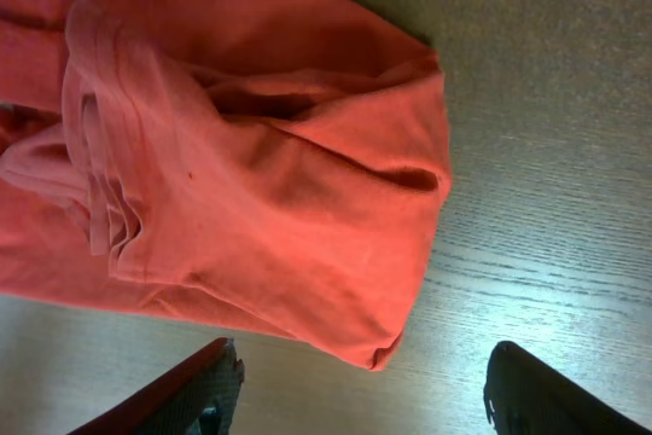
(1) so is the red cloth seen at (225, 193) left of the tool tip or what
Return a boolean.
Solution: True
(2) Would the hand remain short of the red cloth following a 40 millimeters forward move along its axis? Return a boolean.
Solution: True
